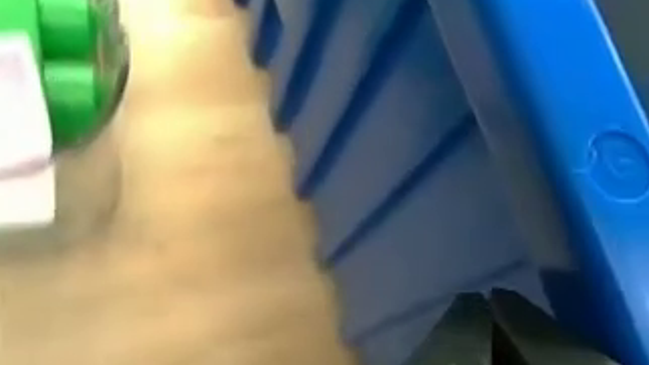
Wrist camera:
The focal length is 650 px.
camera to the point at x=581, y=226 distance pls 3.2 inches
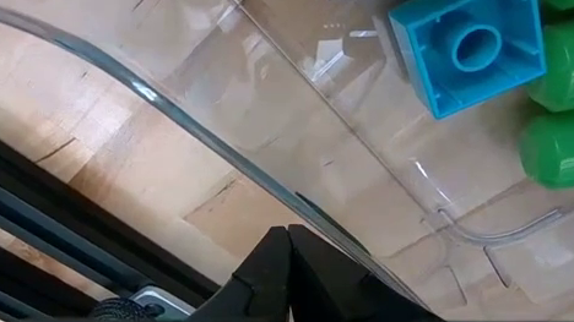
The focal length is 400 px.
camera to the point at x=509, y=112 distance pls 6.1 inches
